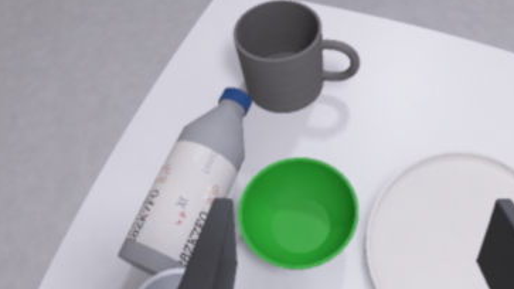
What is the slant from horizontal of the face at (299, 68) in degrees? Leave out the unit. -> 90
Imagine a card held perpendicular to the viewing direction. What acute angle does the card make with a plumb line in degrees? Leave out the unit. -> 58
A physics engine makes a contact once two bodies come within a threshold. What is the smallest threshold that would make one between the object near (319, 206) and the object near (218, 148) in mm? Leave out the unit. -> 16
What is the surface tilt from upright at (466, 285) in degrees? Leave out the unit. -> 90
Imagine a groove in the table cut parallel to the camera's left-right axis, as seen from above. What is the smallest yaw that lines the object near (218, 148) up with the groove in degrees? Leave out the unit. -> 68
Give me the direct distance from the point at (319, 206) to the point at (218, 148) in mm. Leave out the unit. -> 100
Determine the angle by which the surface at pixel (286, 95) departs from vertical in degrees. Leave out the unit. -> 0
